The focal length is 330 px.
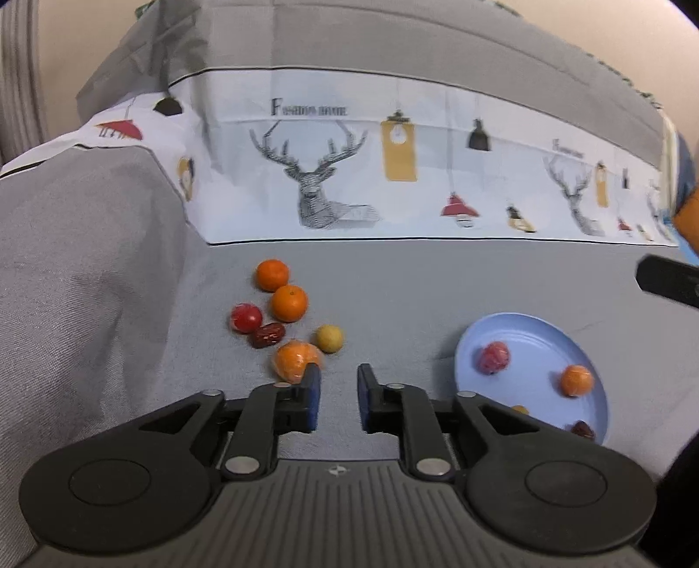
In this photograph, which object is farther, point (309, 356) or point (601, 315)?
point (601, 315)

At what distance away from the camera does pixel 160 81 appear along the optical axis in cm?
41.7

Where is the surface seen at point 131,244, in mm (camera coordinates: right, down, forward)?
(-172, -40, 227)

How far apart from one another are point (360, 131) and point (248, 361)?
1.347 ft

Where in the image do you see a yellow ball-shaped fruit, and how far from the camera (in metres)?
(330, 337), 0.299 metres

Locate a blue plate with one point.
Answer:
(542, 332)

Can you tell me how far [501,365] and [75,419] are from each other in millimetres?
350

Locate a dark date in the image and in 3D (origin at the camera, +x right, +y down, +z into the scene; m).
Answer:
(268, 335), at (-0.067, 0.039, 0.296)

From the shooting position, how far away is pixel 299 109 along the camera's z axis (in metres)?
0.46

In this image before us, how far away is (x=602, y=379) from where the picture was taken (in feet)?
0.99

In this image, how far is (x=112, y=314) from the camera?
195 millimetres

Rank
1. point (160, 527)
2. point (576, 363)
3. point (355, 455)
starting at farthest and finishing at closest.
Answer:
point (576, 363)
point (355, 455)
point (160, 527)

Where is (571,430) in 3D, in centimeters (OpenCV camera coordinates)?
(23.4, 13.8, 24.4)

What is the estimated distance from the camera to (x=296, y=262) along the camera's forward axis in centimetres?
40.0

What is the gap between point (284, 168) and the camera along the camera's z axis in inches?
19.22

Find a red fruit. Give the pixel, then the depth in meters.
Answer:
[246, 318], 0.299 meters

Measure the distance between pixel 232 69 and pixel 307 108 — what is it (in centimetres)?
14.1

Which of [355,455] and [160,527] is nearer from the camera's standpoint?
[160,527]

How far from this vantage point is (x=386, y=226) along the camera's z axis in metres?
0.48

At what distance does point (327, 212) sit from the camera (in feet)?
1.57

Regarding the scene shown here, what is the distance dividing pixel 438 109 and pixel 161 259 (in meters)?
0.51

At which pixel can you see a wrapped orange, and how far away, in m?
(295,359), 0.261 m

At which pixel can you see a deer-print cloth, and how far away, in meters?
[393, 175], 0.516 meters
